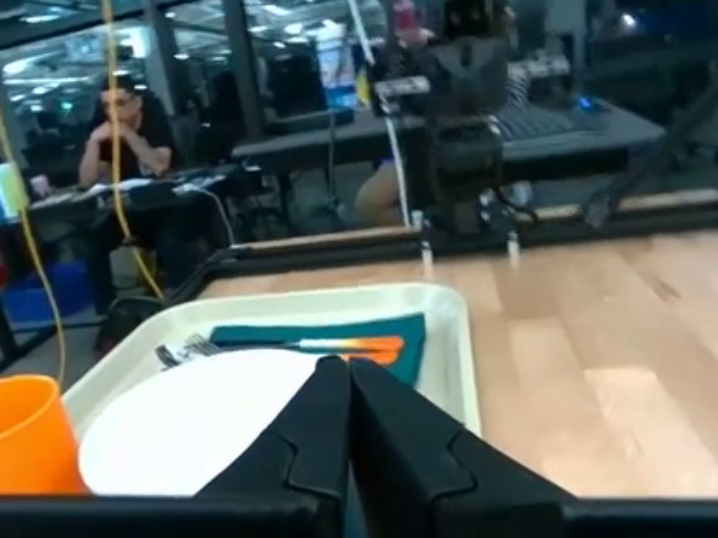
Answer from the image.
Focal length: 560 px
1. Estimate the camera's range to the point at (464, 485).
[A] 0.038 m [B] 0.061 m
B
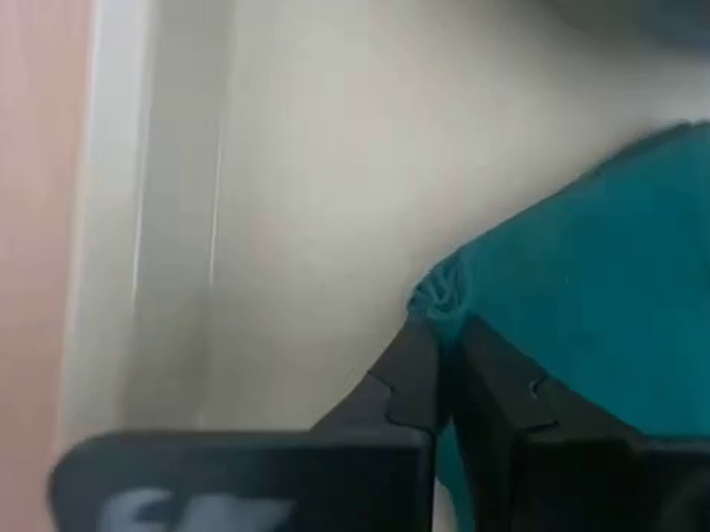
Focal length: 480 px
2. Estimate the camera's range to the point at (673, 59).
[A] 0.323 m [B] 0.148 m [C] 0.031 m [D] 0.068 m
B
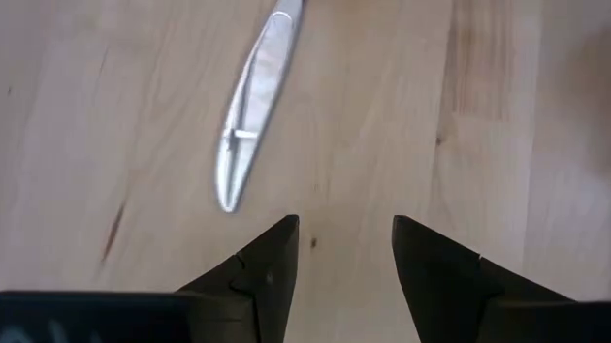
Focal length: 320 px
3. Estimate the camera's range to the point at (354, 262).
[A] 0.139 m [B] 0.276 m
A
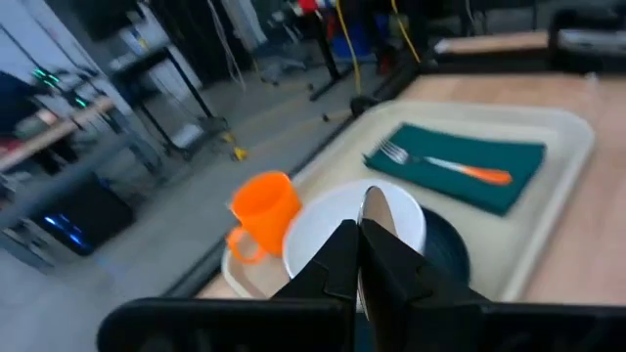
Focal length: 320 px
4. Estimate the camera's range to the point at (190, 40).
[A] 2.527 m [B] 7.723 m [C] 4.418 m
C
